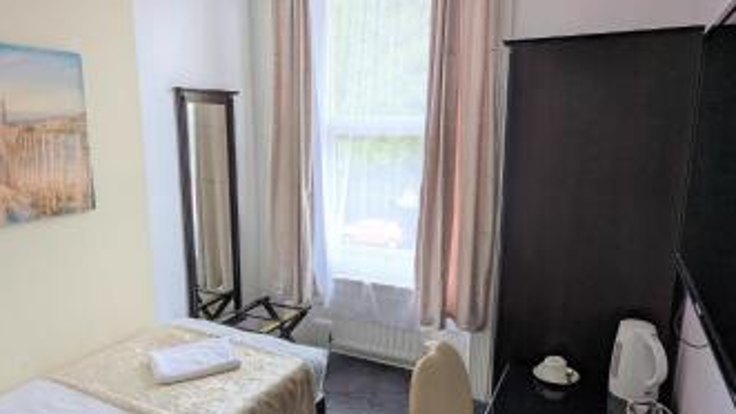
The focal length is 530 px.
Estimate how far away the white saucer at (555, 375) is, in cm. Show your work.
Opposite edges: (532, 372), (579, 376)
Real span ≈ 16.4 cm
Span in pixels = √((579 − 532)² + (376 − 372)²) = 47 px
Depth = focal length × real span / span in pixels = 530 × 16.4 / 47 = 184.9 cm
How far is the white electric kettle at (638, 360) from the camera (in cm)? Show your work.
Opposite edges: (637, 318), (637, 401)
Real span ≈ 26.5 cm
Span in pixels = 401 − 318 = 83 px
Depth = focal length × real span / span in pixels = 530 × 26.5 / 83 = 169.2 cm
